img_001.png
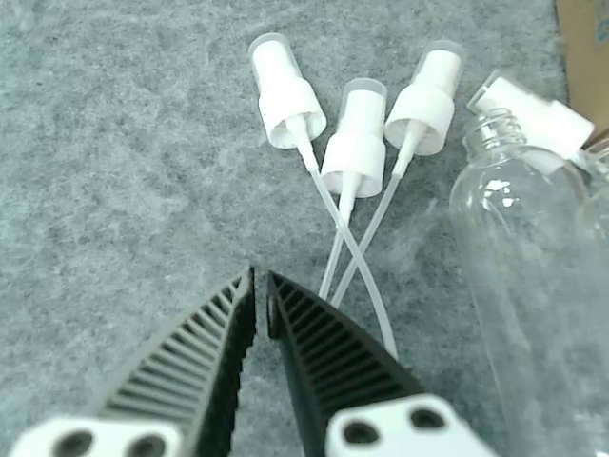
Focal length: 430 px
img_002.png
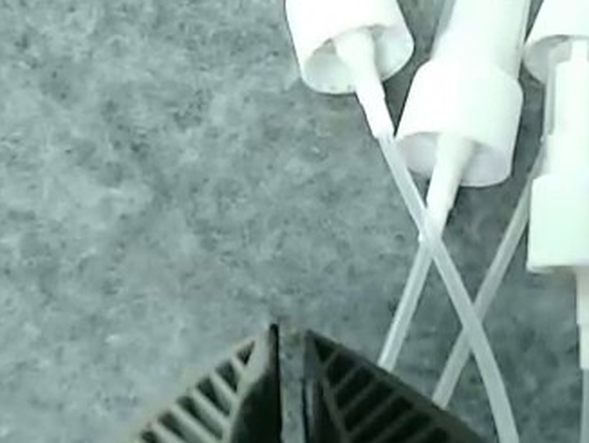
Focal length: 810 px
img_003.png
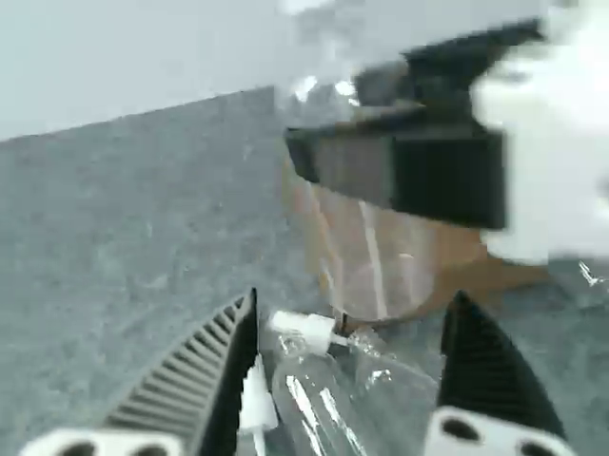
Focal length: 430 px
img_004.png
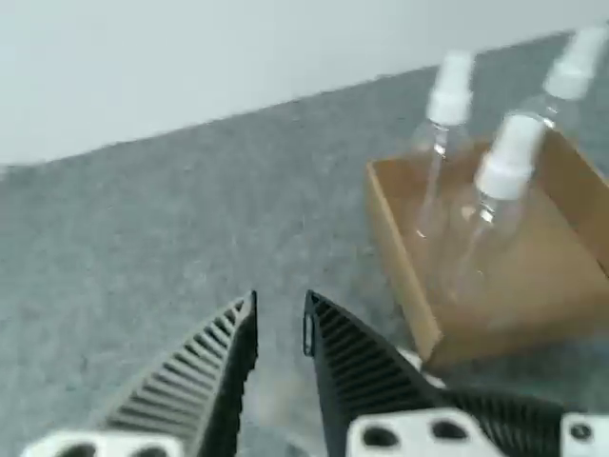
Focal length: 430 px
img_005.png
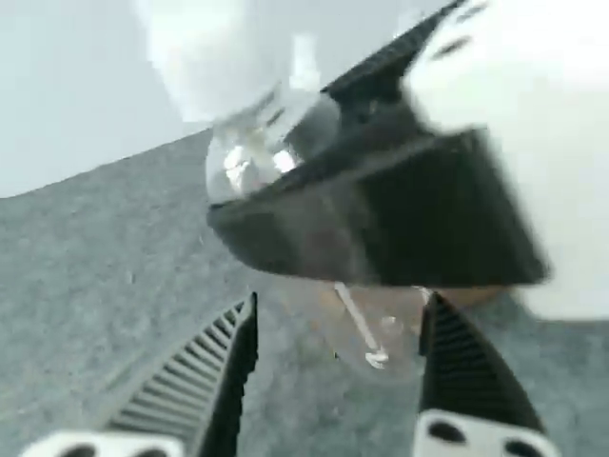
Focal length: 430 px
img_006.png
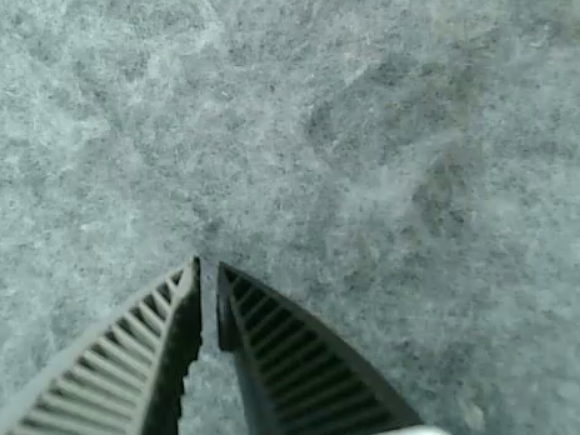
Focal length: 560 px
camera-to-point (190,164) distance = 14.7 centimetres
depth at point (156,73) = 15.1 centimetres
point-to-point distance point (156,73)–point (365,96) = 5.7 centimetres
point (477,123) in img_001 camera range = 16.1 centimetres
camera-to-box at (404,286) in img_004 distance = 30.4 centimetres
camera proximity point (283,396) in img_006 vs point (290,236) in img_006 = point (283,396) in img_006
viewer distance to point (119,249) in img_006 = 14.2 centimetres
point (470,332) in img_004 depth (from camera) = 27.6 centimetres
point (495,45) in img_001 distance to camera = 17.7 centimetres
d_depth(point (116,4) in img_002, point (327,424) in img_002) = 6.6 centimetres
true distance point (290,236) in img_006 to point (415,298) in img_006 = 3.4 centimetres
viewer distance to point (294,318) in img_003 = 26.8 centimetres
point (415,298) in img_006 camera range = 14.2 centimetres
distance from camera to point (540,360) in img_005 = 22.6 centimetres
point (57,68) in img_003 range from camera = 38.8 centimetres
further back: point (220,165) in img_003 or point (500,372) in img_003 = point (220,165) in img_003
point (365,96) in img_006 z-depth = 15.2 centimetres
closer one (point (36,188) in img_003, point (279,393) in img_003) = point (279,393) in img_003
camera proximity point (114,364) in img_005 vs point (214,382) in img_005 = point (214,382) in img_005
